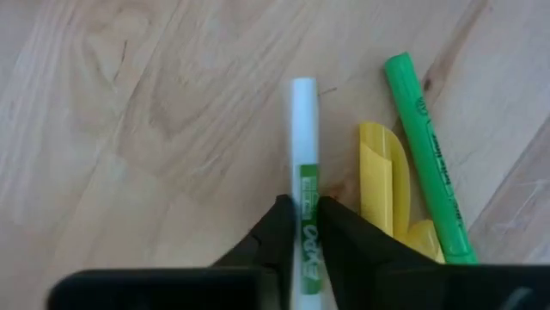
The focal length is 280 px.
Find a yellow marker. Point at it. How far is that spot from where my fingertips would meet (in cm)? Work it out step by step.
Where the fingertips would meet: at (303, 207), depth ≈ 11.0 cm
Yellow marker: at (382, 163), depth ≈ 9.9 cm
Ahead = object depth − fingertip depth = 9.9 − 11.0 = -1.1 cm
Right of the fingertips ≈ 2.7 cm
Down from the fingertips ≈ -1.7 cm
Total distance = √(ahead² + right² + down²) = √((-1.1)² + 2.7² + (-1.7)²) = 3.4 cm
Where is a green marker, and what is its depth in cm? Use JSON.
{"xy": [434, 177], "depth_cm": 9.8}
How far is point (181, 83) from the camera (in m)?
0.11
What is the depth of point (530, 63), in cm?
9.8
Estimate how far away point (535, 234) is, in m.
0.11
